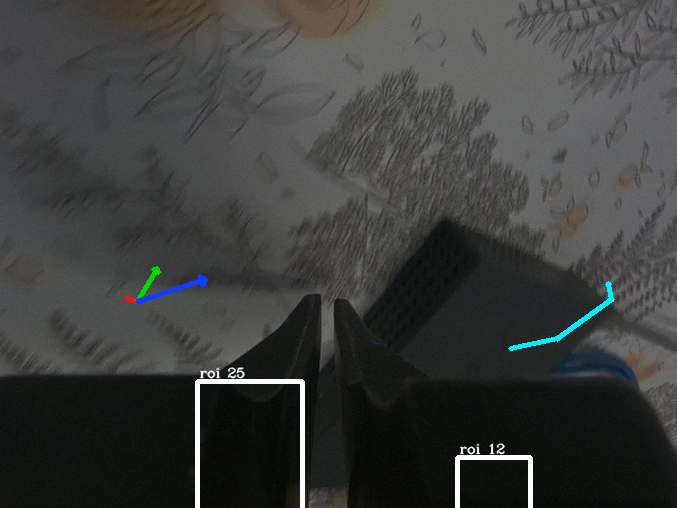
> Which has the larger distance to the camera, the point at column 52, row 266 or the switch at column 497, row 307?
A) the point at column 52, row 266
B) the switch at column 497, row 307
B
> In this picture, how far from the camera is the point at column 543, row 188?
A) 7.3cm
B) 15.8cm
B
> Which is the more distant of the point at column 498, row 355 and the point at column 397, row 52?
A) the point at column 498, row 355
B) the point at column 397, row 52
A
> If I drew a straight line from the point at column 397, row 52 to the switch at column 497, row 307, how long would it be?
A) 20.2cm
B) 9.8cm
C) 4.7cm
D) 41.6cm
B
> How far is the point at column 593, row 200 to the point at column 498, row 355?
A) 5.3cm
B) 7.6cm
B
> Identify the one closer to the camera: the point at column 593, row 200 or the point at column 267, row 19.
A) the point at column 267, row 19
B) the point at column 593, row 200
A
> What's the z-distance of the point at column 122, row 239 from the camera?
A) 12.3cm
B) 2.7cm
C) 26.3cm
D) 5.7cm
A
